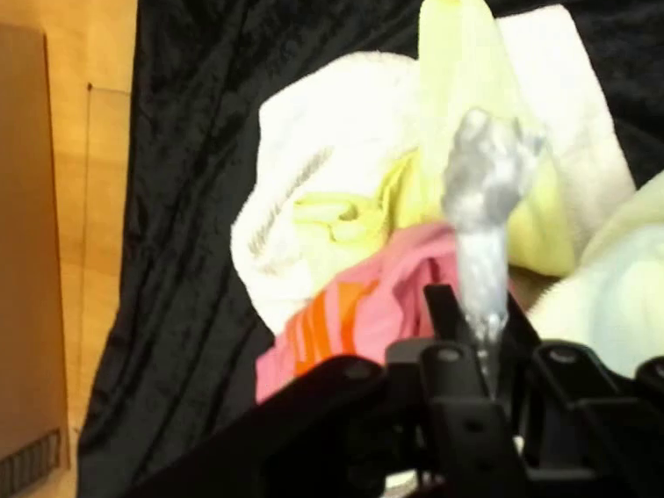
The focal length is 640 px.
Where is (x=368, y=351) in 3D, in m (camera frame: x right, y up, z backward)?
(0.018, -0.051, -0.320)

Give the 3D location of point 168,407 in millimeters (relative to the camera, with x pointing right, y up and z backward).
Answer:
(-135, -131, -537)

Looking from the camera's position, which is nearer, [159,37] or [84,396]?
[159,37]

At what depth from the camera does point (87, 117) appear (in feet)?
1.74

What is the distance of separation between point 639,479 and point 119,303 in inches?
19.60

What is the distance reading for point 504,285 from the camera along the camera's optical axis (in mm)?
149

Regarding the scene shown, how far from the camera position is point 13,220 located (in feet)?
1.69

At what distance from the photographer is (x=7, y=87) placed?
502 millimetres

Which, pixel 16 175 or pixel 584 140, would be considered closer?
pixel 584 140

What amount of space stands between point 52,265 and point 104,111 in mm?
142

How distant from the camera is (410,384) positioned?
0.13m

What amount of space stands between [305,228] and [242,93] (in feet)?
0.43

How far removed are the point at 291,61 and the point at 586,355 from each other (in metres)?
0.35

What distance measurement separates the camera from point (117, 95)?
516 millimetres

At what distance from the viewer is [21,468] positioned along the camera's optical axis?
1.799 feet

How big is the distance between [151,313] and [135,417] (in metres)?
0.10

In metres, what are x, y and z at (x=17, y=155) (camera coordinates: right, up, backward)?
(-0.246, 0.074, -0.513)

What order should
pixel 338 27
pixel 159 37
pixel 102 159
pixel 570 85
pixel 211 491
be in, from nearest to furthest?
pixel 211 491 → pixel 570 85 → pixel 338 27 → pixel 159 37 → pixel 102 159

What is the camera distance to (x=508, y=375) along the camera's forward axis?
142mm

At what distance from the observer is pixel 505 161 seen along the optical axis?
145 millimetres

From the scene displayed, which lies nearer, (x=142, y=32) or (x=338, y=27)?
(x=338, y=27)

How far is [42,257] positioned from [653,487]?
1.785 feet

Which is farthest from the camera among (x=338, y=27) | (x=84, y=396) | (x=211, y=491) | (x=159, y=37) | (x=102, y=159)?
(x=84, y=396)
